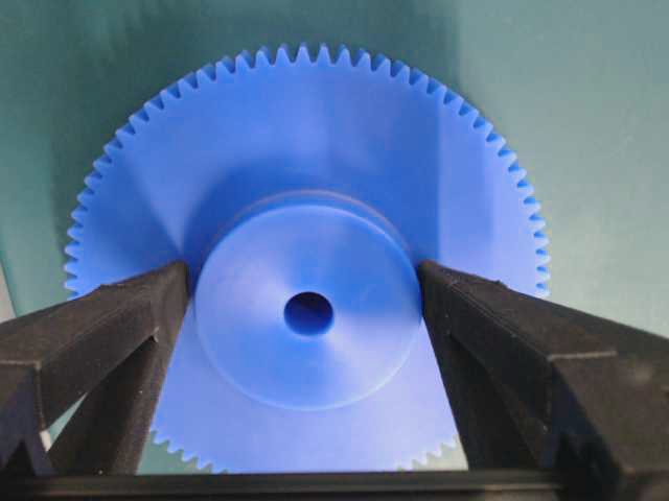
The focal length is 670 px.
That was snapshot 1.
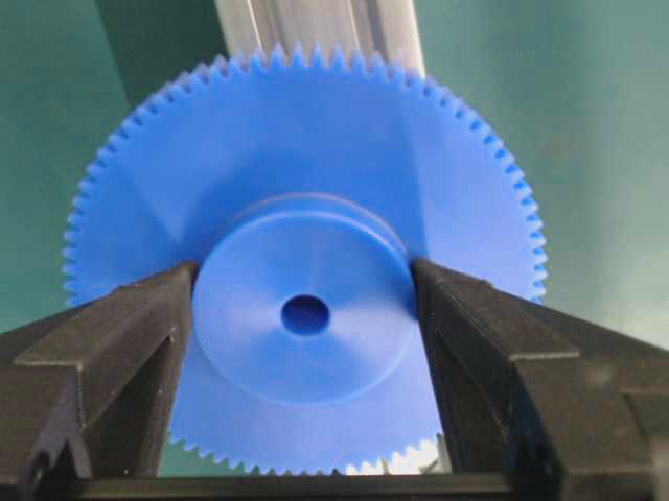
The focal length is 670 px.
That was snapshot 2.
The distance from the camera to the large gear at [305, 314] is 17 cm.
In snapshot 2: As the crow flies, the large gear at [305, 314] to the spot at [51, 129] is 15 cm.
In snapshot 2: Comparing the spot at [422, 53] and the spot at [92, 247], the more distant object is the spot at [422, 53].
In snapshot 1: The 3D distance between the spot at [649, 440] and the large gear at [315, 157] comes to 11 cm.
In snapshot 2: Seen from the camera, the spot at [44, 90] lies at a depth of 25 cm.
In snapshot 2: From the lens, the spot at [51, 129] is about 26 cm away.
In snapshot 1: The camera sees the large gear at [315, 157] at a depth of 17 cm.
